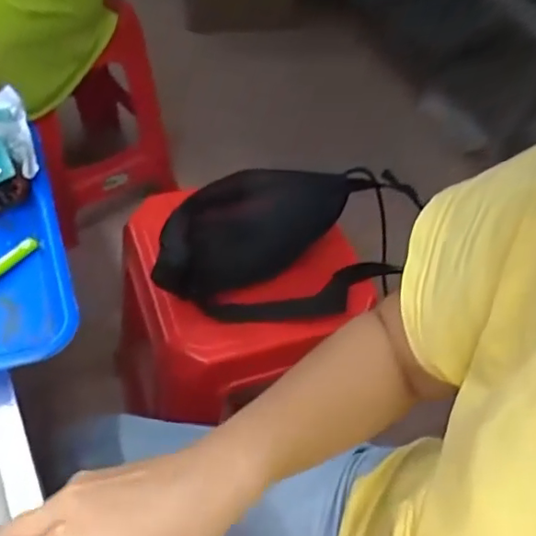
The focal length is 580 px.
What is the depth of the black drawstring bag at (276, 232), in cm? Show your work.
Opposite edges: (150, 274), (401, 268)
Actual size ~ 30.8 cm
Size in the image = sqrt((401 - 150)**2 + (274 - 268)**2) = 251 px
Distance = focal length * actual size / size in the image = 580 * 30.8 / 251 = 71.2 cm
